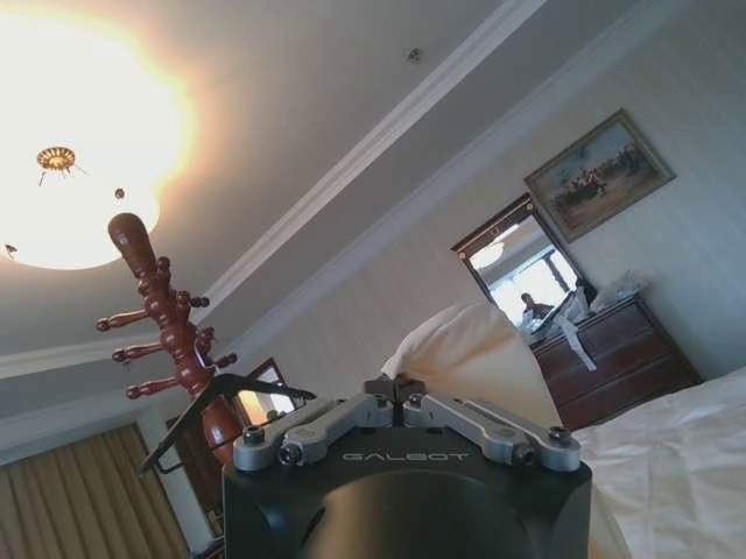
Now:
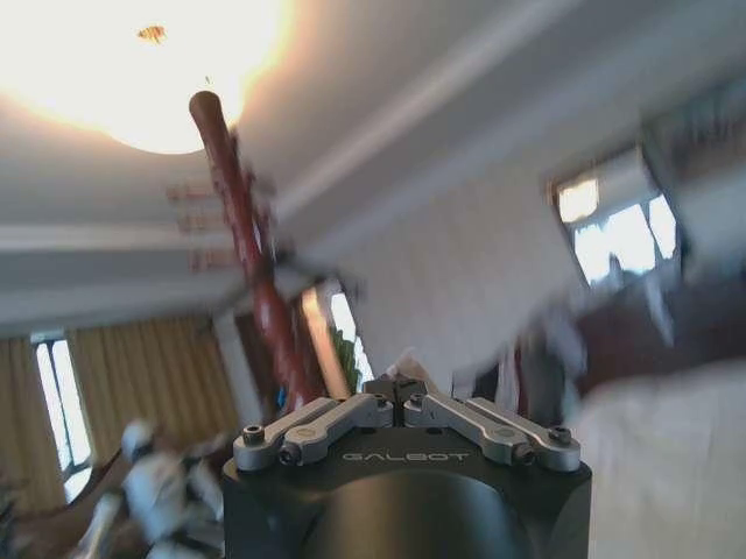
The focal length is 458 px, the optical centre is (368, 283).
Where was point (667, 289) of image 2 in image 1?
[577, 318]
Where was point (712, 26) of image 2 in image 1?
[560, 99]
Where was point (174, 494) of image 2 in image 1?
out of view
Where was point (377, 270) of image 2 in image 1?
[310, 348]
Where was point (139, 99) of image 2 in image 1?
[47, 223]
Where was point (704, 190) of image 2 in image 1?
[588, 230]
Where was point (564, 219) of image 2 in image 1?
[480, 277]
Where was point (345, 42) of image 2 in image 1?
[251, 142]
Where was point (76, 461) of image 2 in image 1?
out of view
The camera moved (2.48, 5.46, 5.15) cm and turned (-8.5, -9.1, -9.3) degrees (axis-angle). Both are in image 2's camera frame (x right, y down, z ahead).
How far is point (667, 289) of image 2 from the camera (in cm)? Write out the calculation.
In image 1: (577, 318)
Lens distortion: small
With the camera's turn undone = (577, 318) rotated by (8.5, 9.1, 9.3) degrees = (667, 293)
Shift in y = 293 - 289 = 4 px, too small to triangulate
Estimated depth ≈ 270.4 cm
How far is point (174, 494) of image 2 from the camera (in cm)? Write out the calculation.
In image 1: out of view, so can't triangulate
Estimated depth ≈ 234.0 cm
